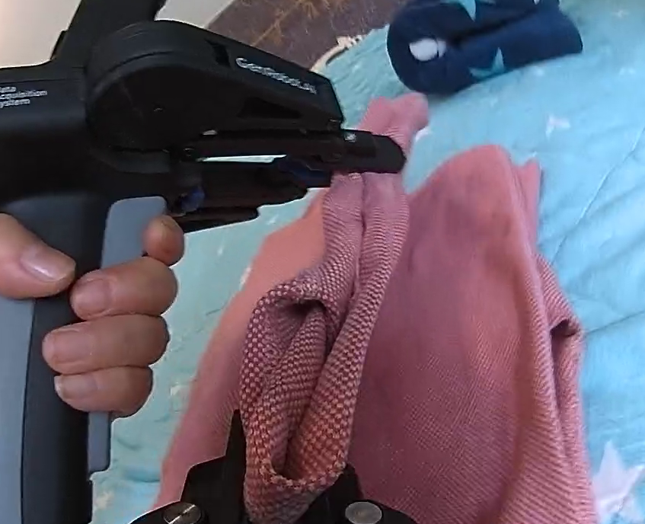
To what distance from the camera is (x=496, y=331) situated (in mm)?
169

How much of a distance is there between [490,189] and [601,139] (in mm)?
99

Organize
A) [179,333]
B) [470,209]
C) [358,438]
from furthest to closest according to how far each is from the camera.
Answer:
[179,333] → [470,209] → [358,438]

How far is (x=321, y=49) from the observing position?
104.4cm

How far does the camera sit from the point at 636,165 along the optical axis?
21.9 centimetres

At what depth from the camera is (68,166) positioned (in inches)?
4.31

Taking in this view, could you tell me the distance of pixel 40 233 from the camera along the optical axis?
0.378 feet

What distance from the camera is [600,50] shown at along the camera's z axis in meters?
0.374

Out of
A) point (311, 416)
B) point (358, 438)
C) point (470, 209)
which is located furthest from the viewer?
point (470, 209)

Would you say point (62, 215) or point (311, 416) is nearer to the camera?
point (311, 416)

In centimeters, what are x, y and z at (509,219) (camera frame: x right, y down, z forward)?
(8.8, -2.1, 20.9)

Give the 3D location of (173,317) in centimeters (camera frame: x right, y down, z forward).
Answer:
(-17.4, 6.5, 52.8)

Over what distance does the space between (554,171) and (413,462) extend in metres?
0.198

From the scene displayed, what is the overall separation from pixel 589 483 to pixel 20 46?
2193mm

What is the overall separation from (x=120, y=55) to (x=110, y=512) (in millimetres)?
318

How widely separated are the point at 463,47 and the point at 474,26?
26 millimetres

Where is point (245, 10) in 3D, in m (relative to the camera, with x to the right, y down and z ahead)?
(-0.210, -0.761, 1.256)

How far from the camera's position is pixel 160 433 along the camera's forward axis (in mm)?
332

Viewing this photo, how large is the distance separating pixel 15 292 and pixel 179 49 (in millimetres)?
75

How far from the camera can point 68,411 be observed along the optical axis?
0.344ft

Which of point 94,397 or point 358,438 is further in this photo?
point 358,438

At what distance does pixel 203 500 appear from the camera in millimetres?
83
